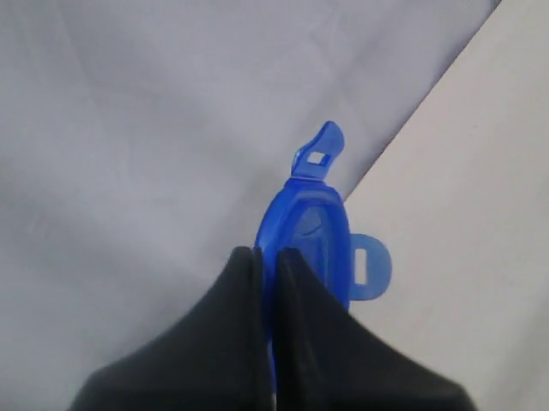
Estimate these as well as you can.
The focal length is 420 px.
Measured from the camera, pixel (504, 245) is 0.368 metres away.
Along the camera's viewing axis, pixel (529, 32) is 0.508 metres out.
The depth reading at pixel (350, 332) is 0.076 metres.
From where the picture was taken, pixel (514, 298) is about 0.337 metres away.
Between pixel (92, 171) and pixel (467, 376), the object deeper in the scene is pixel (92, 171).
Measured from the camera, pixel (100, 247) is 0.403 metres away.
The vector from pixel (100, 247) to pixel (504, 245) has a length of 0.366 metres.
